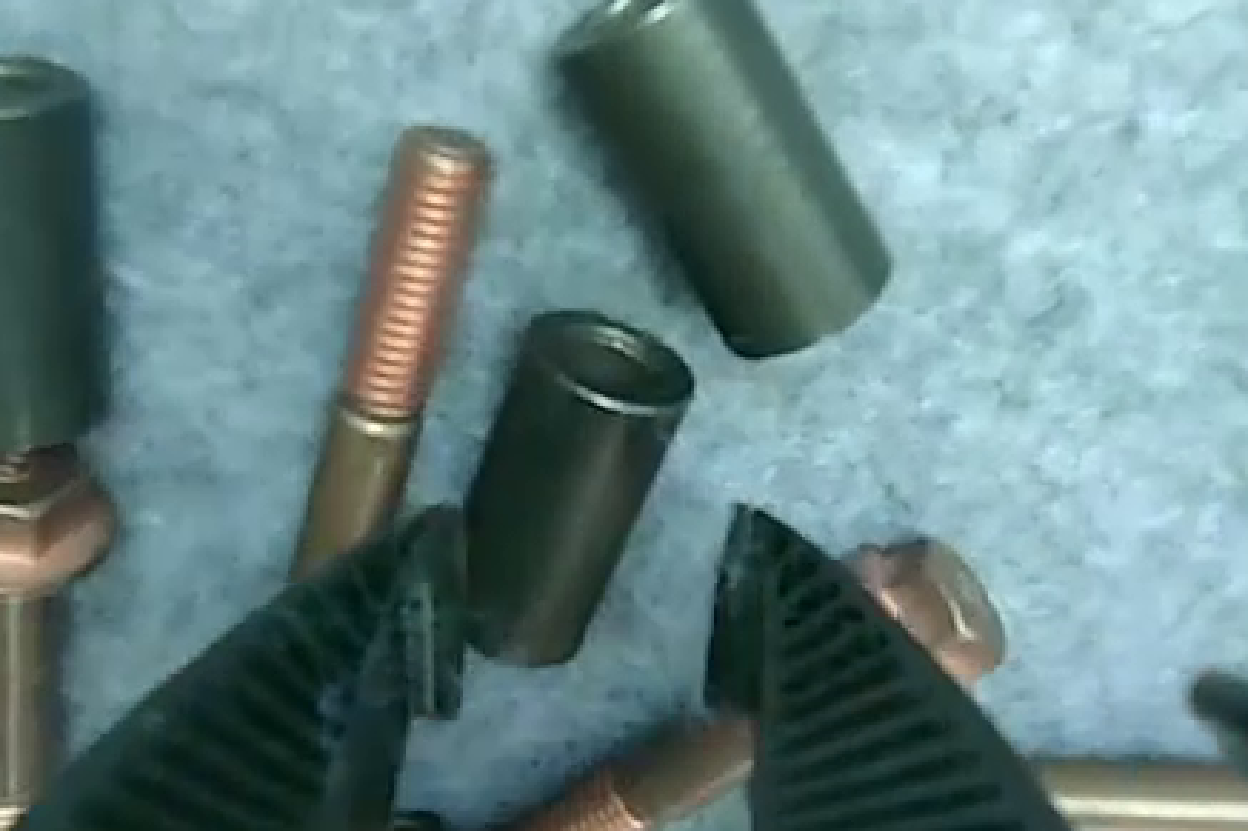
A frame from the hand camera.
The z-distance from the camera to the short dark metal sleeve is thirteen centimetres.
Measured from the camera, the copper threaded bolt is thirteen centimetres away.
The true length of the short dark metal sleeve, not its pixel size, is four centimetres.
